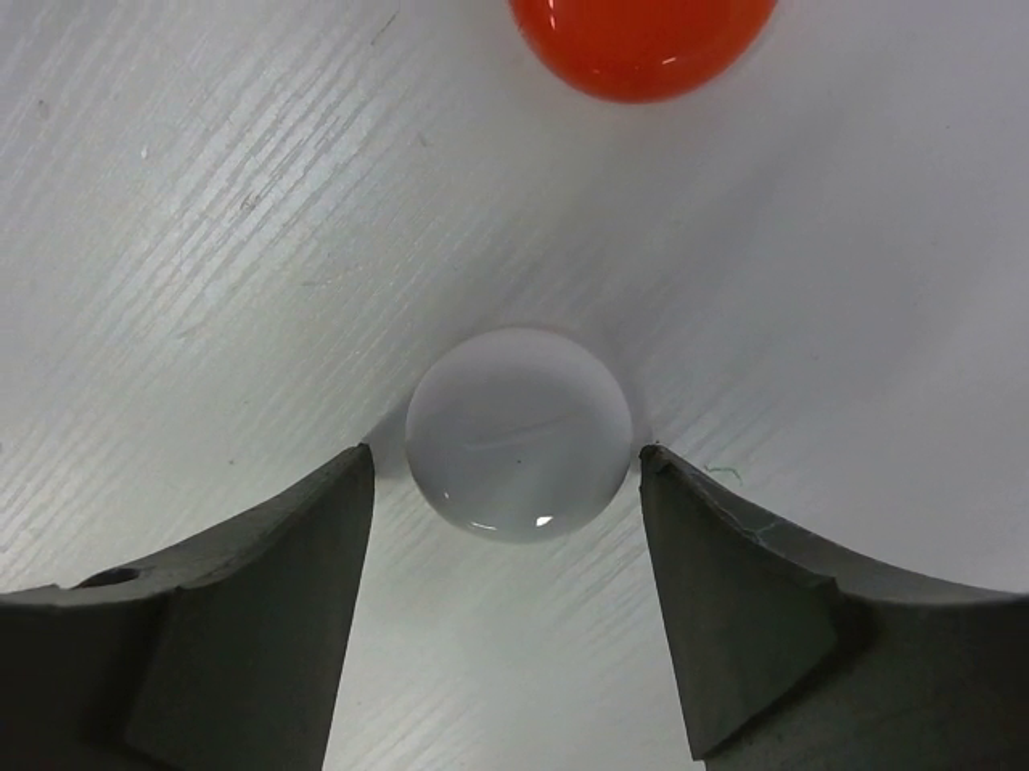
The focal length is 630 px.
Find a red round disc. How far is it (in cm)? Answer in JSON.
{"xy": [619, 48], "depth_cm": 10.6}
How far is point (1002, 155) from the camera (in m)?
0.128
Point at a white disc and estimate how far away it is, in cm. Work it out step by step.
Position in the image: (520, 421)
Endpoints: (407, 436), (631, 436)
Apparent size = 631 - 407 = 224 px
Physical size ≈ 5.0 cm
Depth = focal length * physical size / apparent size = 630 * 5.0 / 224 = 14.1 cm
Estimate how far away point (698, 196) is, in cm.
13.0
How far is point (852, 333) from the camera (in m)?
0.141
